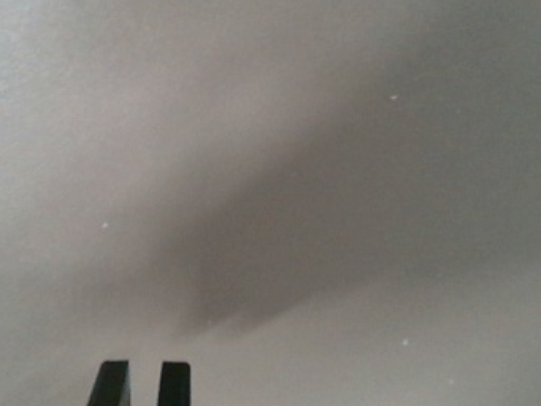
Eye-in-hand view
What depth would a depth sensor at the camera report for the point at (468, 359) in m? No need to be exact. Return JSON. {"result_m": 0.22}
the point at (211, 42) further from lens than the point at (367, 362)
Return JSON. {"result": false}
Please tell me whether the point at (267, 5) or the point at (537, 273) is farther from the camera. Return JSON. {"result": "point at (537, 273)"}
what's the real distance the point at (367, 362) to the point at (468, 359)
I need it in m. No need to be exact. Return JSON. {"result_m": 0.03}
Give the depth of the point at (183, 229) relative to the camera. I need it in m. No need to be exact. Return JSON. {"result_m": 0.19}
